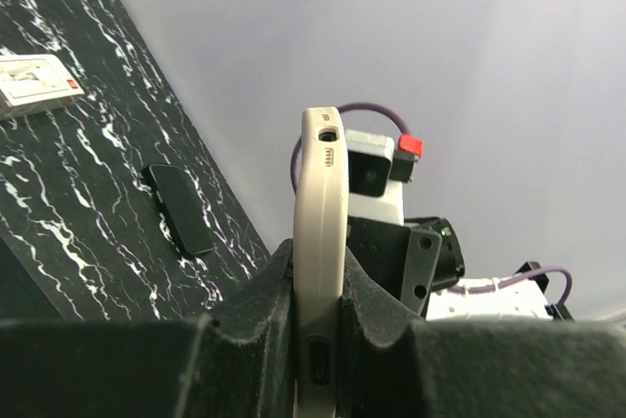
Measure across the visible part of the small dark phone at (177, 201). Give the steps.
Real size ≈ 15.2 cm
Edges: (161, 164), (201, 255)
Size in pixels = sqrt((201 - 161)^2 + (255 - 164)^2) = 99 px
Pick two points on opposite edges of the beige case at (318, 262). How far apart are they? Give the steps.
Real size ≈ 1.2 cm
Edges: (293, 260), (343, 264)
Size in pixels = sqrt((343 - 293)^2 + (264 - 260)^2) = 50 px
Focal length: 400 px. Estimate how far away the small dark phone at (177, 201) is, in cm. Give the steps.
Distance = focal length * real size / size in pixels = 400 * 15.2 / 99 = 61.4 cm
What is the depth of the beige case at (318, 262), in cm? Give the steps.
Distance = focal length * real size / size in pixels = 400 * 1.2 / 50 = 9.6 cm
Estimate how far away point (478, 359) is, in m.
0.032
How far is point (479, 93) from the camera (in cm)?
69.3
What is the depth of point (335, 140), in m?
0.110
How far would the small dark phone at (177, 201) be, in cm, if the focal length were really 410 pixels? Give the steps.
Distance = focal length * real size / size in pixels = 410 * 15.2 / 99 = 62.9 cm
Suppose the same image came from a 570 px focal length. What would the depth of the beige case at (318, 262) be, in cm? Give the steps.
Distance = focal length * real size / size in pixels = 570 * 1.2 / 50 = 13.7 cm
